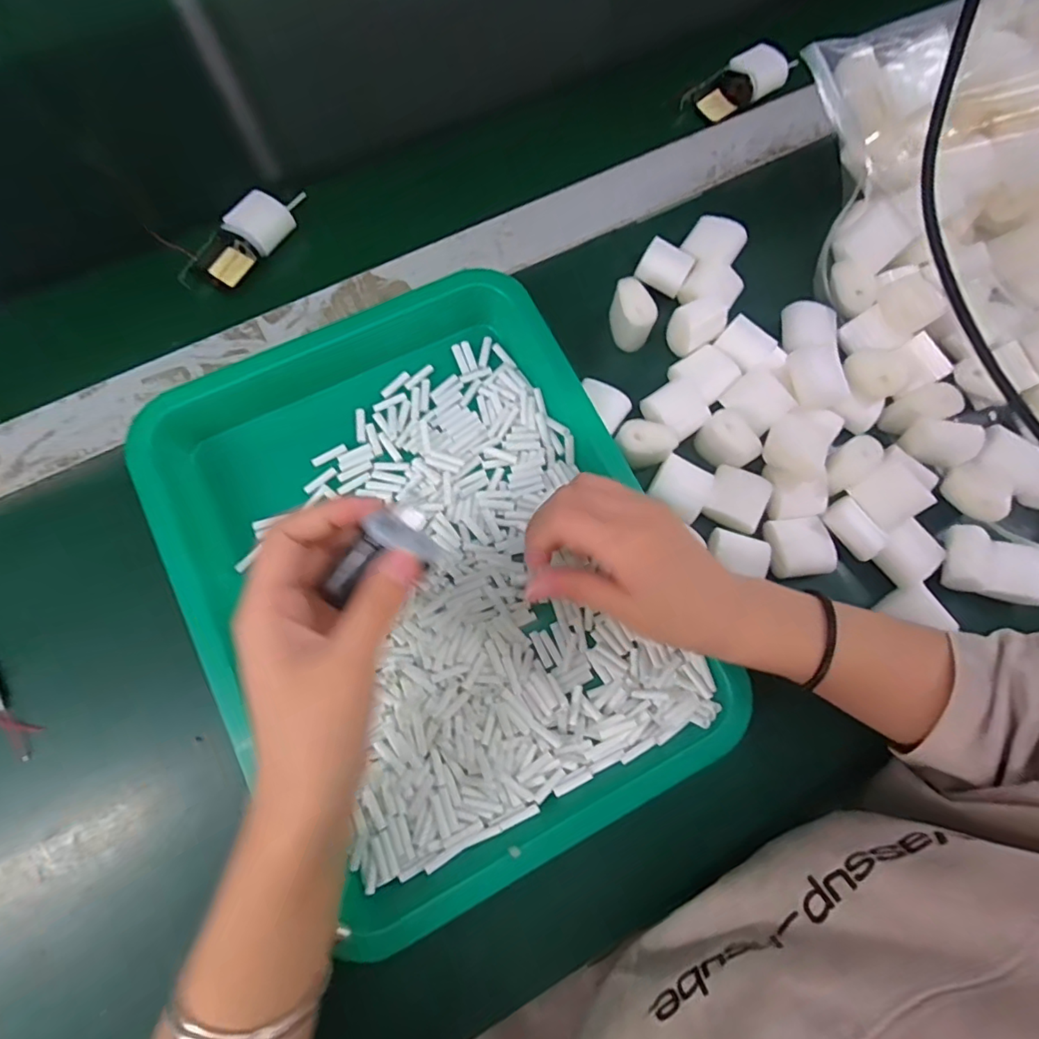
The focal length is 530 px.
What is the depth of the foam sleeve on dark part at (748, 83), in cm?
44.0
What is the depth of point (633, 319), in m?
0.349
